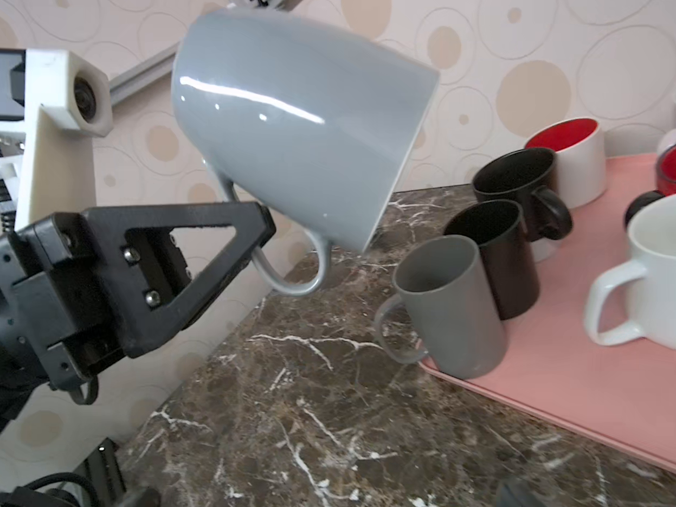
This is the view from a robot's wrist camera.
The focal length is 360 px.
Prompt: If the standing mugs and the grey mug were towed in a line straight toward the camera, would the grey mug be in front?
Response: Yes

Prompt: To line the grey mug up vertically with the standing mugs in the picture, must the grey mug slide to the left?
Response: No

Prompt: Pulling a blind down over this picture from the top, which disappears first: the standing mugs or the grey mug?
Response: The grey mug

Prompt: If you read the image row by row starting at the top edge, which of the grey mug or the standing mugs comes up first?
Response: The grey mug

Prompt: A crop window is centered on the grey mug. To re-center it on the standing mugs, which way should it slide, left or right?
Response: Right

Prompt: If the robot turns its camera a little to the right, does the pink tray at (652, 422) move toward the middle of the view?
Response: Yes

